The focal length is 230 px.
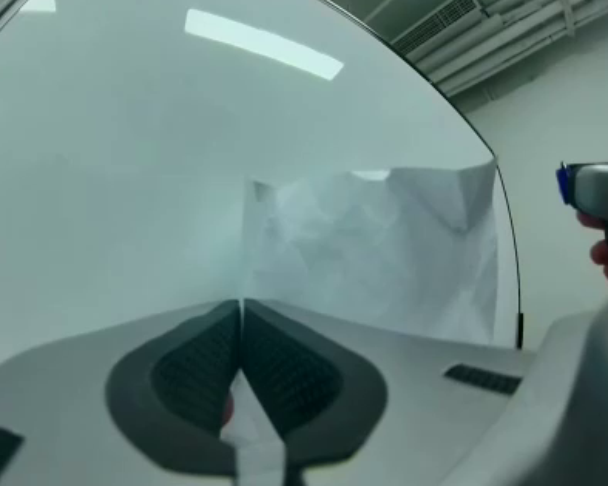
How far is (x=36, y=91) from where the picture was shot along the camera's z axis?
2.13 inches

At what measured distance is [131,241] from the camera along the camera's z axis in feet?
0.312

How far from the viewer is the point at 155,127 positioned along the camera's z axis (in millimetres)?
102

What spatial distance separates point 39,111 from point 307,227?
179 millimetres

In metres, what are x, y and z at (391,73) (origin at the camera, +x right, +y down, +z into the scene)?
(0.150, -0.247, 0.303)

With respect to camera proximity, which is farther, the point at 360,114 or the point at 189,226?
the point at 360,114

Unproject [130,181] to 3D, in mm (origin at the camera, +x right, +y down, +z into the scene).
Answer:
(-88, -29, 94)

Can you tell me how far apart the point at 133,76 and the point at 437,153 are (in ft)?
1.323

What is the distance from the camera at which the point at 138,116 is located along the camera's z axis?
0.096m

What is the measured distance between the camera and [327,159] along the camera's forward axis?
0.604 ft

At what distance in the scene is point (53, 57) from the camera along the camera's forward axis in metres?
0.056

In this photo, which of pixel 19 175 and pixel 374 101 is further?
pixel 374 101

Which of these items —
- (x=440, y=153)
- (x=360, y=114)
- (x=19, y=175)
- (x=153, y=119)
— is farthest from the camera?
(x=440, y=153)

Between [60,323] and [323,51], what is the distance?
1.049 ft

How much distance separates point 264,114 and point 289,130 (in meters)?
0.023

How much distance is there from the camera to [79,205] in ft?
0.255

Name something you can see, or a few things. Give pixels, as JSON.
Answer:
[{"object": "paper", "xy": [374, 244]}]

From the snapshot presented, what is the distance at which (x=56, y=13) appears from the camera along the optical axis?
0.048m
